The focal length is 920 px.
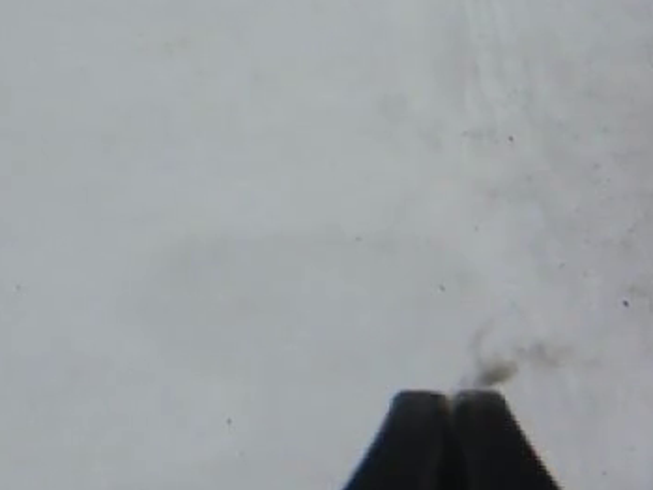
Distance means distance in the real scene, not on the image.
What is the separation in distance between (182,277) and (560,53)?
15.4cm

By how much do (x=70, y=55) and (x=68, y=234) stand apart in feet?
0.227

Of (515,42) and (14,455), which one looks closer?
(14,455)

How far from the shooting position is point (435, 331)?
0.238m

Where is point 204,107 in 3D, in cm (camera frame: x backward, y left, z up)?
(-28.1, 3.6, 4.1)

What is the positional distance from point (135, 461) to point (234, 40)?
14.4 cm

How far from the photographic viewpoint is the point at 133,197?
259 millimetres

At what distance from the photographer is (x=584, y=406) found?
0.748ft

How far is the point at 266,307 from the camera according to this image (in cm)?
23.9

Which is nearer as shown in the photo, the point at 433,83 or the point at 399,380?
the point at 399,380

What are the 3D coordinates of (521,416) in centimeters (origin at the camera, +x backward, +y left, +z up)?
(-22.5, -4.8, -4.2)

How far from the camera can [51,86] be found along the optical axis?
0.922 ft

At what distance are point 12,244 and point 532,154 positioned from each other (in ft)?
0.487

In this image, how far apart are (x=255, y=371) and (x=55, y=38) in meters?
0.133

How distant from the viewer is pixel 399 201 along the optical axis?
0.867ft

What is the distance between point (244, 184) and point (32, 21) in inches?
3.62

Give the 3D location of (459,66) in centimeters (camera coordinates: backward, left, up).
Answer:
(-30.2, -4.4, 5.9)

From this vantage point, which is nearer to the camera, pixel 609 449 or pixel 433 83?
pixel 609 449

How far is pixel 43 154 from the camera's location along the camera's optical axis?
26.5 centimetres

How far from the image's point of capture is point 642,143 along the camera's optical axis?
0.939 feet

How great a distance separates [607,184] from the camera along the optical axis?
27.4 centimetres
